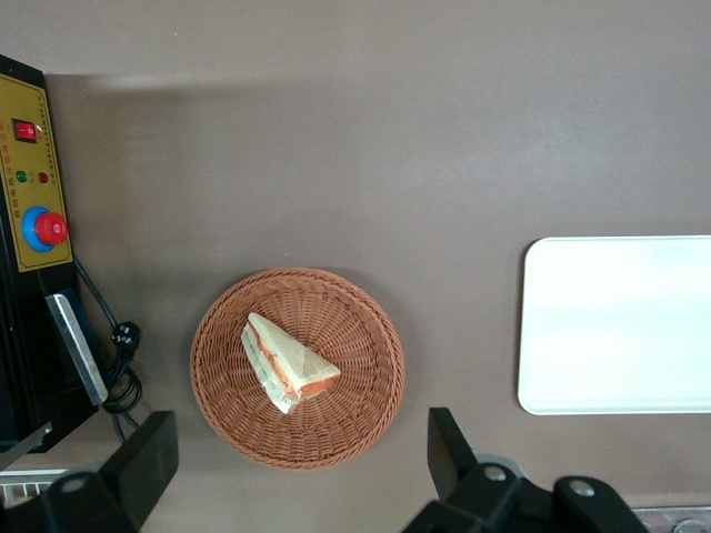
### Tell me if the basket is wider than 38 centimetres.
no

